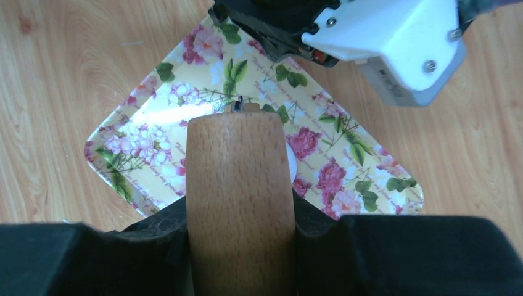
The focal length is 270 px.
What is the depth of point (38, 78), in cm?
26.4
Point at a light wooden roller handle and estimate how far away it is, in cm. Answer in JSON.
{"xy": [240, 206], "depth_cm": 7.3}
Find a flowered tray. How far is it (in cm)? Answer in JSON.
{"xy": [353, 181], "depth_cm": 28.4}
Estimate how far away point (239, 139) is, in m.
0.076
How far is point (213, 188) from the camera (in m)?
0.074
